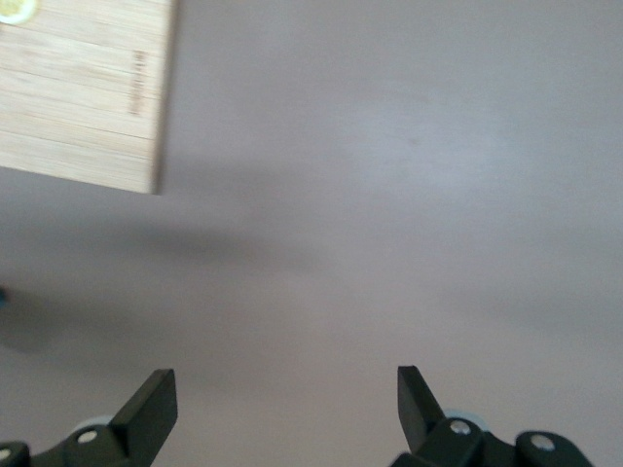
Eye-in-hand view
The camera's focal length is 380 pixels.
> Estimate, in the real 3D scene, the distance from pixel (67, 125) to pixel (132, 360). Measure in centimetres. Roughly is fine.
About 30 cm
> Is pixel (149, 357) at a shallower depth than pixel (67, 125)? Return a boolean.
False
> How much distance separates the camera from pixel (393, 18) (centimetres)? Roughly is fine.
About 41 cm
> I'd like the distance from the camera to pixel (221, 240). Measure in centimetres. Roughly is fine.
About 47 cm
